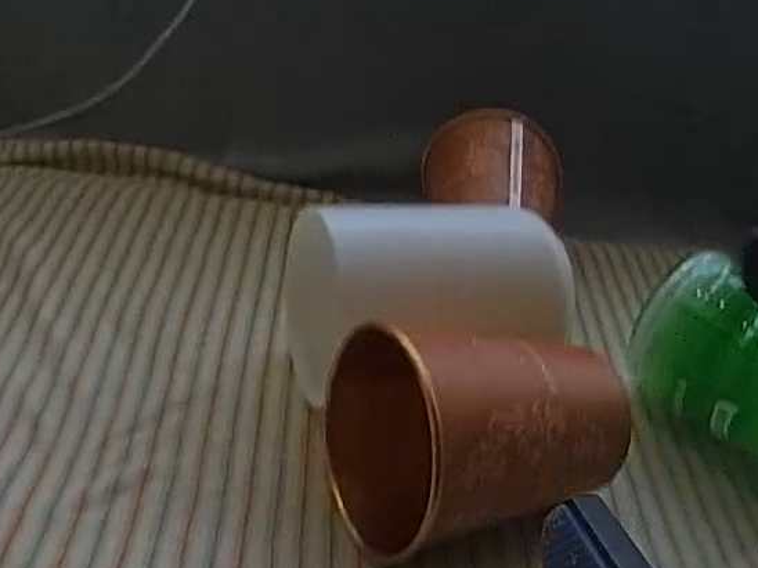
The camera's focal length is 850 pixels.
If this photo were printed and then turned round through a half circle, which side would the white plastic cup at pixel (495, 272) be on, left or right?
left

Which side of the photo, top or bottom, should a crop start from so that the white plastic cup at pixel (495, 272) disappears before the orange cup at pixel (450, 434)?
top

